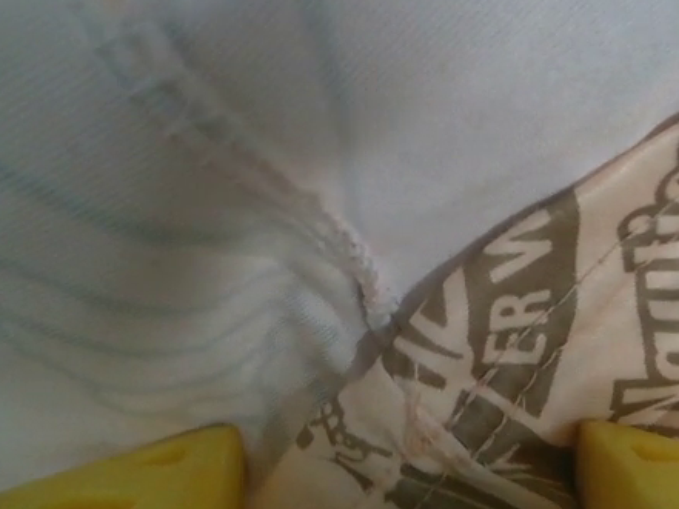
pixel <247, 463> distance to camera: 10 centimeters
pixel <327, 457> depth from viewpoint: 9 centimeters
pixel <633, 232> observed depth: 8 centimeters
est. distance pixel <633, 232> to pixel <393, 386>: 4 centimeters
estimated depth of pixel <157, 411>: 10 centimeters
